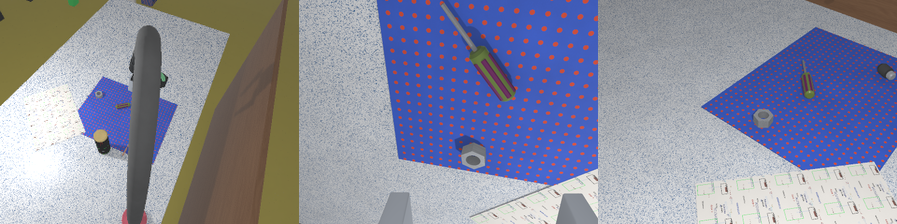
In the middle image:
Estimate the distance from the camera to the nut at 472,159. Tell me briefly.
Answer:
Its depth is about 39.1 centimetres.
Is it the case that the screwdriver at 486,64 is closer to the camera than pixel 378,96?
Answer:
yes
What's the distance from my viewpoint to pixel 549,112? Tell me briefly.
Answer:
It's 32.2 centimetres away.
What distance is pixel 565,114 from the camera at? Tell me briefly.
Answer:
Roughly 32.0 centimetres from the viewpoint.
Next: pixel 475,196 or pixel 406,29, which is closer to the camera? Tell me briefly.
Answer:
Looks like pixel 406,29.
Compute the depth of pixel 523,70 in camera coordinates. Tell me briefly.
Answer:
Pixel 523,70 sits about 29.5 centimetres away.
